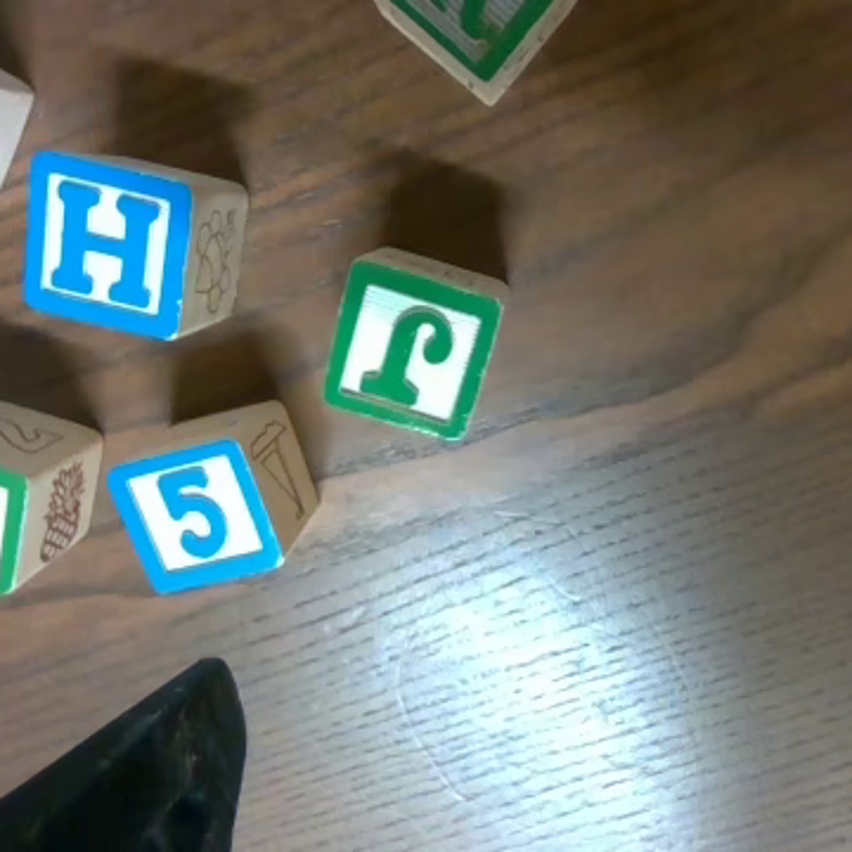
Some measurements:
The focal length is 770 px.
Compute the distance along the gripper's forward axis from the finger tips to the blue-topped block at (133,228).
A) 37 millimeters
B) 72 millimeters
B)
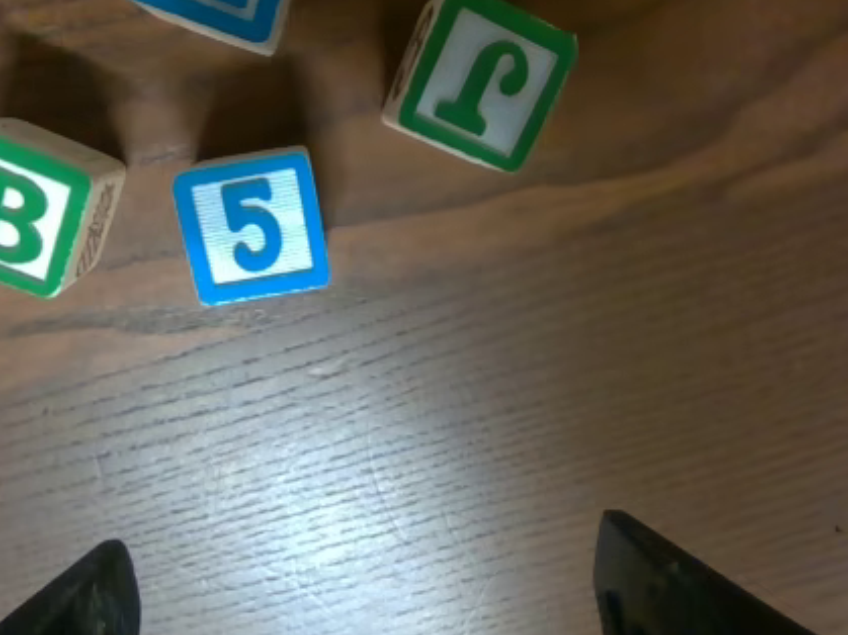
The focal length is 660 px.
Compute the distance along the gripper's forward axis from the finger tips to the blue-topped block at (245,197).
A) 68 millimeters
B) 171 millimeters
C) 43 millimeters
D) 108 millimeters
A)
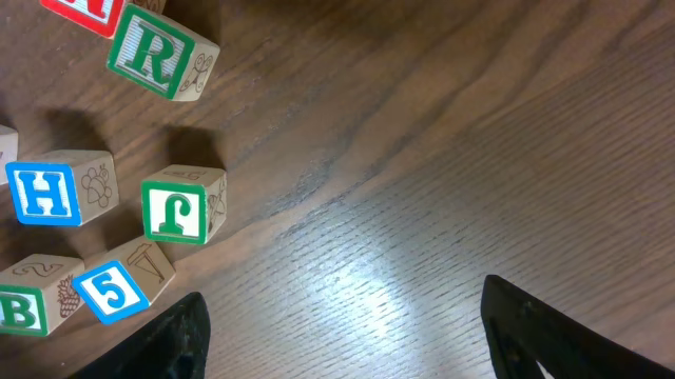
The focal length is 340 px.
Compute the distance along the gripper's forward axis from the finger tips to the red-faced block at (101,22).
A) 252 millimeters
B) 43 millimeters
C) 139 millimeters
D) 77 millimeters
D)
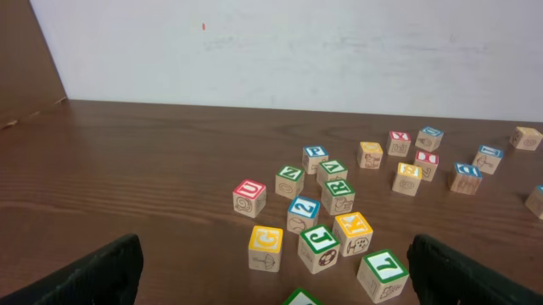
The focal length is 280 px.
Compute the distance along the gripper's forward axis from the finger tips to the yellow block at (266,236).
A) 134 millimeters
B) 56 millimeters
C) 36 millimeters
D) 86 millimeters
A)
